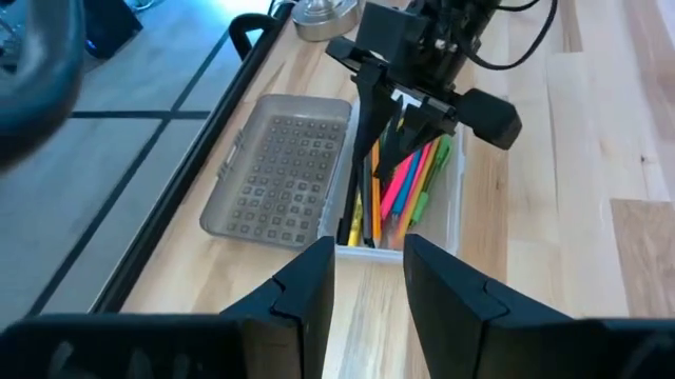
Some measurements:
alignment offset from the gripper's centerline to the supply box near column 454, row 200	Right 4.3 in; down 3.0 in
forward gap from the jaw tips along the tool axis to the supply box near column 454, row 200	9.5 in
